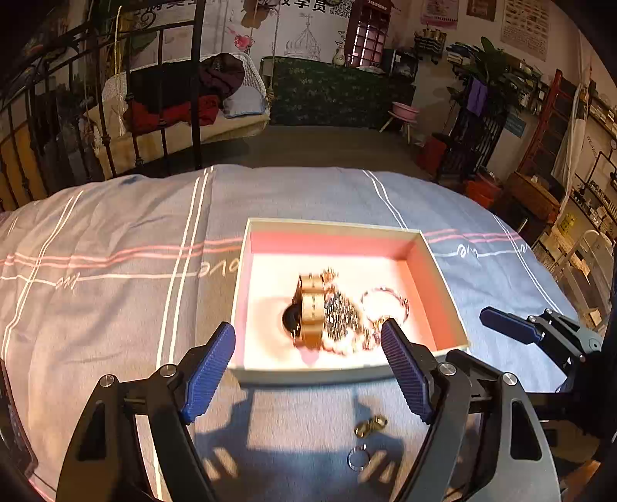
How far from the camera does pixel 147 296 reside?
0.217 meters

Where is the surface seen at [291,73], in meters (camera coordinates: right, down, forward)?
(-0.160, -1.779, 1.734)

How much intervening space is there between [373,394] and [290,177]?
361 millimetres

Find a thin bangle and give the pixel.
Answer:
[385,304]

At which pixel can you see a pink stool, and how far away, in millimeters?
(405, 112), 2170 millimeters

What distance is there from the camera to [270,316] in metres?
0.219

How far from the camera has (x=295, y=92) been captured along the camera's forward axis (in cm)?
190.8

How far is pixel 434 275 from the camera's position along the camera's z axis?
9.02 inches

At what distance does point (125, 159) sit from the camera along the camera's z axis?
2.923 feet

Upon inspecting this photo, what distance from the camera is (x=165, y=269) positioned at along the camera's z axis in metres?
0.246

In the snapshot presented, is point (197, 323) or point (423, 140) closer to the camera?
point (197, 323)

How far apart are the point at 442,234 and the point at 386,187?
0.454 feet

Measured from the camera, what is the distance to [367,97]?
220.1cm

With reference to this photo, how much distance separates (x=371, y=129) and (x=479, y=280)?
2812mm

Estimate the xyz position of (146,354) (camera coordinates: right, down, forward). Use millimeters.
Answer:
(-154, 89, 174)

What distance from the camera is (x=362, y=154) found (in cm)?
189.1

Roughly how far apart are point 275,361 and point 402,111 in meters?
2.903

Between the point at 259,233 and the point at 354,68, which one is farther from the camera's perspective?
the point at 354,68

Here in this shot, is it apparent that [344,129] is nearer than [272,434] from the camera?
No

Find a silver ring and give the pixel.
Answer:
(358, 459)

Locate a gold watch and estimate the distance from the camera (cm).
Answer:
[311, 314], 17.1 cm
